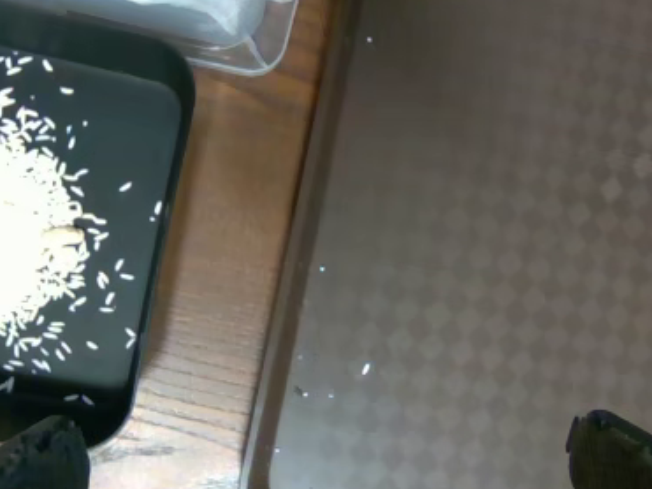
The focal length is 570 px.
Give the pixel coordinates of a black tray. [118, 289]
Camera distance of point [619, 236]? 32.8 centimeters
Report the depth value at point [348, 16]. 30.6 centimeters
